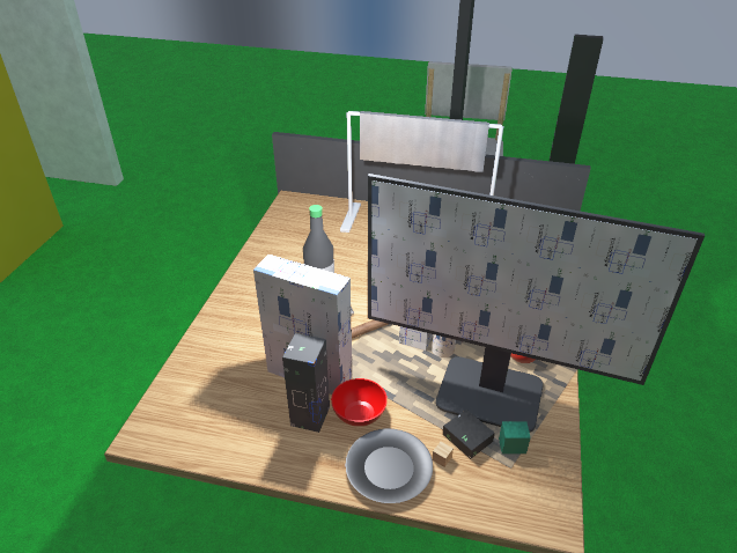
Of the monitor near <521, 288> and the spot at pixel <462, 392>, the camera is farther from the spot at pixel <462, 392>.
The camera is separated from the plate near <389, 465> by 1.26 m.
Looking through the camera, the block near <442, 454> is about 1.25 m away.
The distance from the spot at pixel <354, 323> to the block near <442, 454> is 0.46 m.
